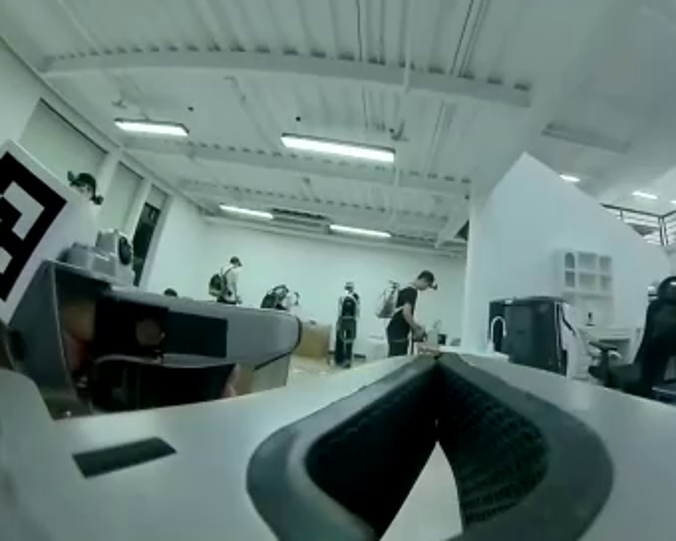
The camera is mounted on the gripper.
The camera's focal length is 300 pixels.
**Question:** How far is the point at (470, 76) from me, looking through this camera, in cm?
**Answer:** 179.5 centimeters

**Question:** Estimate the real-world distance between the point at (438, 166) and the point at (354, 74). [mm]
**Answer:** 1780 millimeters

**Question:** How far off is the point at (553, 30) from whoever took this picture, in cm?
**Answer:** 113.3 centimeters

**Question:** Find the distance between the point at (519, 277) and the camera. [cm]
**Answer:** 333.0 centimeters

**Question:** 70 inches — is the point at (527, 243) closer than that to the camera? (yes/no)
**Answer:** No

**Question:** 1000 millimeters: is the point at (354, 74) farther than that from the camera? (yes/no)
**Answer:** Yes

